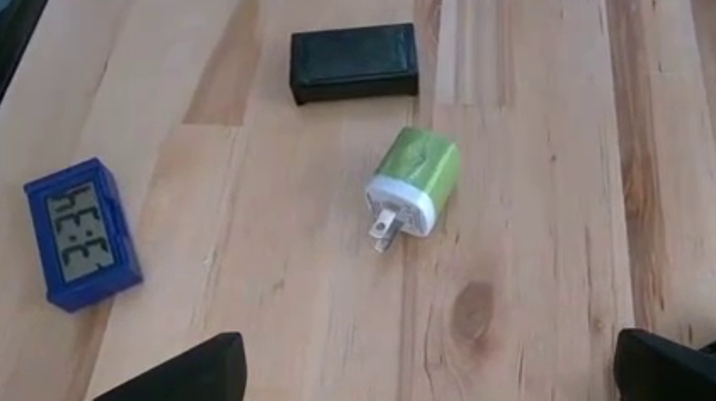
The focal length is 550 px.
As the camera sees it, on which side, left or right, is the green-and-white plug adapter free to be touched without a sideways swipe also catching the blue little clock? Right
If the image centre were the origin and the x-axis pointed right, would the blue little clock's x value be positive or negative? Negative
